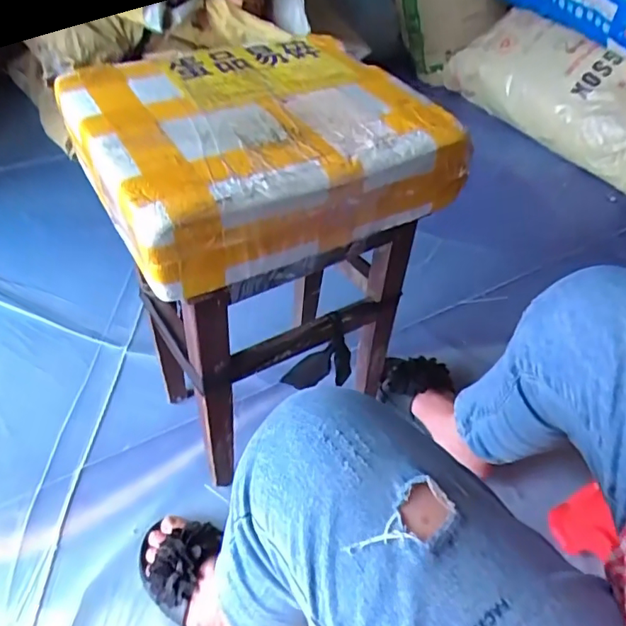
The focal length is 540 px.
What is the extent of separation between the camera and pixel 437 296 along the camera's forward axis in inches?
50.71

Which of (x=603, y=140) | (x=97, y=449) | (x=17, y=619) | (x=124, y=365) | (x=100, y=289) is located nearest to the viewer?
(x=17, y=619)

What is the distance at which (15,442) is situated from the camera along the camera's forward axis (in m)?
0.822

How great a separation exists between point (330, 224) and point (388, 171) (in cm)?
7.7

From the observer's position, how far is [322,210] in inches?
19.85

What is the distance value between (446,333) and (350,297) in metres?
0.324

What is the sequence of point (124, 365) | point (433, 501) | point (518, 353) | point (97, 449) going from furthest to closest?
point (124, 365), point (97, 449), point (518, 353), point (433, 501)

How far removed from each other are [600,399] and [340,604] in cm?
28.6

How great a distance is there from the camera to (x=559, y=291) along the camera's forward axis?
504mm

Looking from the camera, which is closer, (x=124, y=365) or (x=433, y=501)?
(x=433, y=501)

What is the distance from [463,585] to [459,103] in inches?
64.19

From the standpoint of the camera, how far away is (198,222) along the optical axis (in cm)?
44.1

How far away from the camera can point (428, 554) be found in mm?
291

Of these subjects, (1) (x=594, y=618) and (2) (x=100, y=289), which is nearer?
(1) (x=594, y=618)

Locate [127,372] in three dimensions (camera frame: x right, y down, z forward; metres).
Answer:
(-0.322, 0.102, 0.928)

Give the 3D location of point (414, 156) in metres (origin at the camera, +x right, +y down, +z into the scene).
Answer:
(0.101, -0.155, 0.532)

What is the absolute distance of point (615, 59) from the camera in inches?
57.22

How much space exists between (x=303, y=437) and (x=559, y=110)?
57.30 inches

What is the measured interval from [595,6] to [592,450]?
139.4cm

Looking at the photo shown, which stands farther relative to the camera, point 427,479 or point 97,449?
point 97,449

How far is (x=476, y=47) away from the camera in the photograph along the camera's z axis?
1728 mm

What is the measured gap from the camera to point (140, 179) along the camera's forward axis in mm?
456

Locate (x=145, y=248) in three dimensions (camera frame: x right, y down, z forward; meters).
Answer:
(-0.138, -0.054, 0.443)
